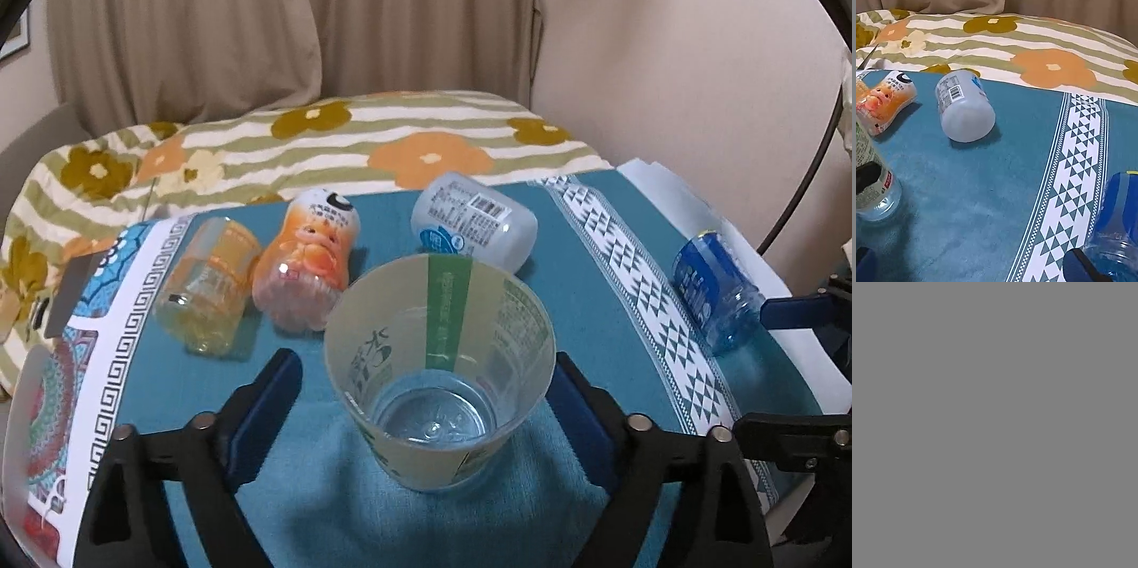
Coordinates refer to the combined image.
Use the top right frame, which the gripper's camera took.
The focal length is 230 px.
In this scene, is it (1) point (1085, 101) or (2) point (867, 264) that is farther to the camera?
(1) point (1085, 101)

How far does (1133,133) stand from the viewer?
0.285 m

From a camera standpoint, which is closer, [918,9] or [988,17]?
[988,17]

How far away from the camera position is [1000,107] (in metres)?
0.315

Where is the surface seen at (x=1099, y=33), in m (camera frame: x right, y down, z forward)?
(0.539, -0.585, 1.006)

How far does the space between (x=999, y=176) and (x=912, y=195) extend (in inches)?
3.74

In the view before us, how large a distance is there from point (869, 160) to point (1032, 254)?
6.50 inches

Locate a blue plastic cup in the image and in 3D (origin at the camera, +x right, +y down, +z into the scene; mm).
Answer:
[1129,223], at (100, 55, 138)

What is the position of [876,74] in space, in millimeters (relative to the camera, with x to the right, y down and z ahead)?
(-244, -151, 414)

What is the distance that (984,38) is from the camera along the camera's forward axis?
0.911 m

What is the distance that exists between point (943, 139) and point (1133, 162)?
0.798 feet

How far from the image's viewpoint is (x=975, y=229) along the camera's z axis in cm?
19.9

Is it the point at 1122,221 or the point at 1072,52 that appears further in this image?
the point at 1072,52

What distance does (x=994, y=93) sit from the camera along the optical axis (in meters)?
0.339

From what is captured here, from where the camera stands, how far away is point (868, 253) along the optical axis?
0.265ft

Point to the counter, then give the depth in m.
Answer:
(967, 216), 0.208 m

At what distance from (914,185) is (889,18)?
4.988ft

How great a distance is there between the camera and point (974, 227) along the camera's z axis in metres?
0.200

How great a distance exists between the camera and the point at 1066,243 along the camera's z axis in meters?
0.188
